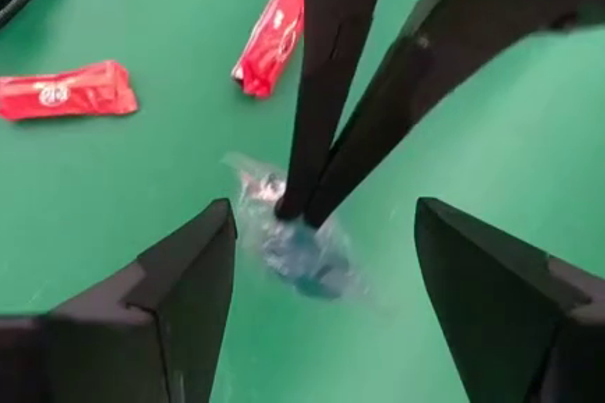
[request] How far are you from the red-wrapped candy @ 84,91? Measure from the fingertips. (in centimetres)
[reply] 23.0
